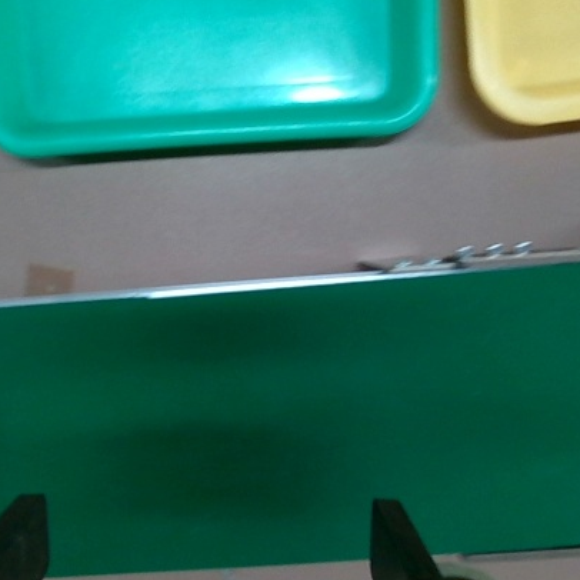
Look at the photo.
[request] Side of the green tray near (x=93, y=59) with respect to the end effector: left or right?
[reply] Left
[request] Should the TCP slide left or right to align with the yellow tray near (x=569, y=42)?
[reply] Right
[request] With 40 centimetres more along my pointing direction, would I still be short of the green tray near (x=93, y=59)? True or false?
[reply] False
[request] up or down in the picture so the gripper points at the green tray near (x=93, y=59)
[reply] Up
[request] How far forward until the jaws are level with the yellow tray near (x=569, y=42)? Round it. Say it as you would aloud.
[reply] Seventeen centimetres
